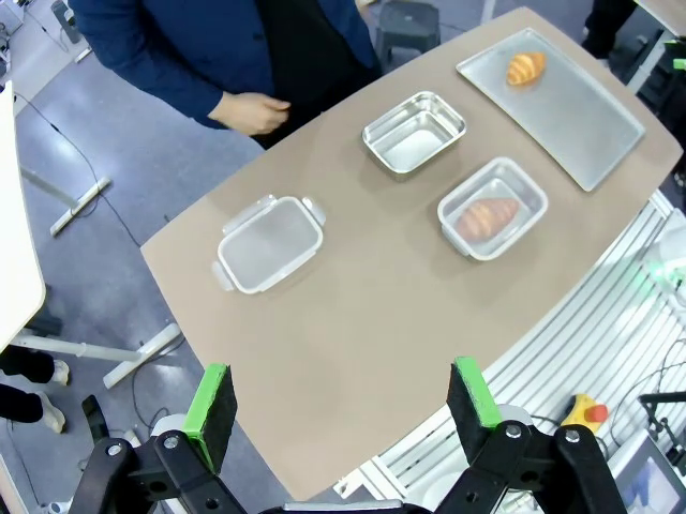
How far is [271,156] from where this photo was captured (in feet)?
2.542

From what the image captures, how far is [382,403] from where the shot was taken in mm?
623

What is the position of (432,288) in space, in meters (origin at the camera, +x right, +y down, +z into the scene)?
(0.157, 0.045, 0.668)

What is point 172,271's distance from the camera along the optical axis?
726 mm

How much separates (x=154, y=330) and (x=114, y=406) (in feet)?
1.484

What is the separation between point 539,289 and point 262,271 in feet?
1.674

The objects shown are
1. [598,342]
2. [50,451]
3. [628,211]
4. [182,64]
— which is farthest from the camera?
[50,451]

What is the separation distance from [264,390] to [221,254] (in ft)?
0.874

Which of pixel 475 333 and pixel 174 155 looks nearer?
pixel 475 333

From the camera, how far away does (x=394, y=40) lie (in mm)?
1480

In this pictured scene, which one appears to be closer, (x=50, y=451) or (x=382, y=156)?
(x=382, y=156)

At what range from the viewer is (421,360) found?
636 mm

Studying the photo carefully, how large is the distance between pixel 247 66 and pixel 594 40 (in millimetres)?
2192

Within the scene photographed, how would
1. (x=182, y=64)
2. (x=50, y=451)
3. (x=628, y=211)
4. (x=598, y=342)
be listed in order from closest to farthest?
(x=182, y=64) → (x=628, y=211) → (x=598, y=342) → (x=50, y=451)

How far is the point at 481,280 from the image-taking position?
0.663 m

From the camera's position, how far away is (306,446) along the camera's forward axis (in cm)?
61.4

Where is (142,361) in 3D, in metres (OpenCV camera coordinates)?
(-0.910, 0.447, 1.565)

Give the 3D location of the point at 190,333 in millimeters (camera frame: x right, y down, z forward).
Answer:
(-287, 133, 687)

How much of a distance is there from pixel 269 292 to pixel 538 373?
0.578 m

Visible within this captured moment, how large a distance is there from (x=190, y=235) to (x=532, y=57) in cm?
85.8

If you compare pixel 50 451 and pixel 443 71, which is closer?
pixel 443 71

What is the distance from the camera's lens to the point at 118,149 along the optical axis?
1.963 m

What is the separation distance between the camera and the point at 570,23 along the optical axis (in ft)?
6.321
